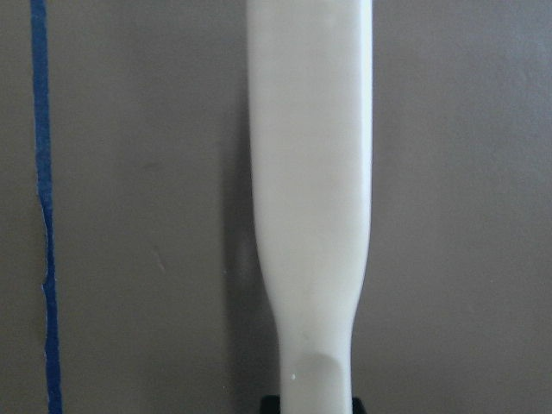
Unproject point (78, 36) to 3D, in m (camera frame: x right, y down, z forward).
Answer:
(-0.128, -0.109, 0.257)

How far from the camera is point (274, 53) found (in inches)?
5.18

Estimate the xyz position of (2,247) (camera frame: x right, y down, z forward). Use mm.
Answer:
(-190, 29, 275)

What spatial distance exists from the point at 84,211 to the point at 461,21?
0.952ft

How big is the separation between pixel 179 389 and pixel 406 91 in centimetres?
27.3

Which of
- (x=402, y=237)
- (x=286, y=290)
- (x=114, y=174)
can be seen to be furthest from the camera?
(x=402, y=237)

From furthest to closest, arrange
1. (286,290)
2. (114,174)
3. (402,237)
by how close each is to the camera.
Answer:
(402,237) > (114,174) > (286,290)

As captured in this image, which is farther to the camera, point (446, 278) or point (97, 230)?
point (446, 278)

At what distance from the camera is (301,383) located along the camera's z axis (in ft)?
0.47

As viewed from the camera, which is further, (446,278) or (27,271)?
(446,278)

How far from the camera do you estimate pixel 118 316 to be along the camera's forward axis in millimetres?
289

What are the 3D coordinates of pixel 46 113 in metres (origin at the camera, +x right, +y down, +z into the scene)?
(-0.153, -0.061, 0.263)

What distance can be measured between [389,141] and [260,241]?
0.17 metres

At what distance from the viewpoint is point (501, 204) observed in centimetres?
29.6

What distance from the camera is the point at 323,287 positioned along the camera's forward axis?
136 mm

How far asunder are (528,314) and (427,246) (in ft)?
0.34

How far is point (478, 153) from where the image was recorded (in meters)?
0.29

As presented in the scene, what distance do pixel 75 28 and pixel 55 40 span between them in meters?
0.01

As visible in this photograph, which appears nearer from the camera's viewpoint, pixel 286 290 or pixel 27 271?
pixel 286 290

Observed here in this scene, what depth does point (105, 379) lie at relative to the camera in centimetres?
29.5

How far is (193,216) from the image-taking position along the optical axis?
281mm

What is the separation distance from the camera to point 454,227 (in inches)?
11.65
